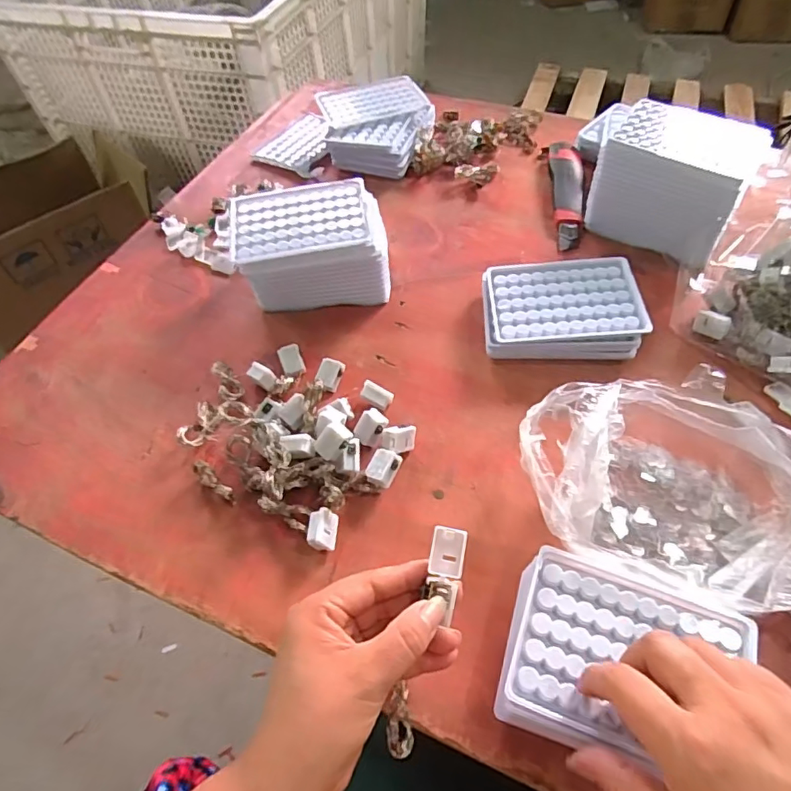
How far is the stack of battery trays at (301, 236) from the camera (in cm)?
52.1
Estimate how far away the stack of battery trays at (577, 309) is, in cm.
48.7
